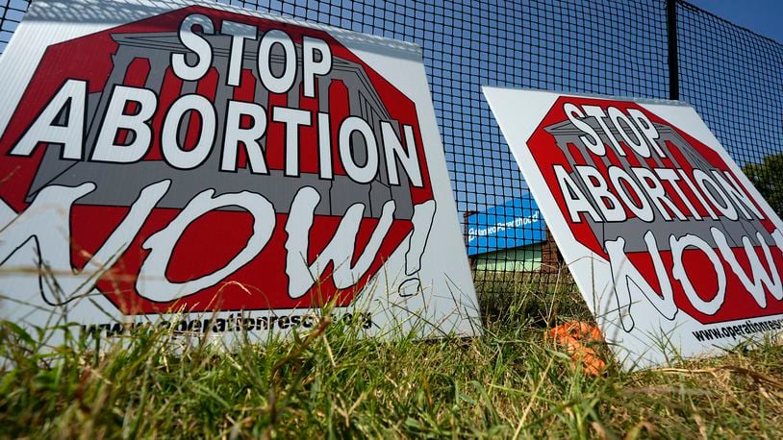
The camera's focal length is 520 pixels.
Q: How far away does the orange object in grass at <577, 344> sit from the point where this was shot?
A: 1187 millimeters
